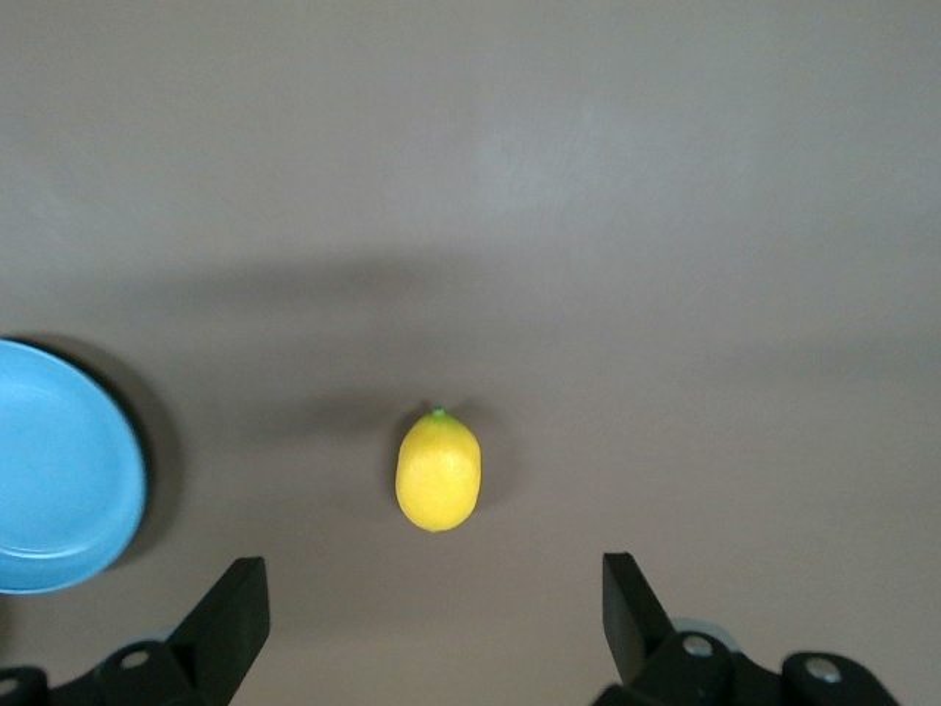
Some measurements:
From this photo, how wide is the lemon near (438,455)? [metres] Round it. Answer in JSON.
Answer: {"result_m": 0.06}
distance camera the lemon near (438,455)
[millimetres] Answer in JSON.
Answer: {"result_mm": 381}
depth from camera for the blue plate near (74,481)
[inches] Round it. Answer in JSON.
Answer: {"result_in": 17}
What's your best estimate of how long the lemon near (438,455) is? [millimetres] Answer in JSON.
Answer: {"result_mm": 84}
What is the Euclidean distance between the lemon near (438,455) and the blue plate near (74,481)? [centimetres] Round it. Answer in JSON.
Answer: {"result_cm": 28}
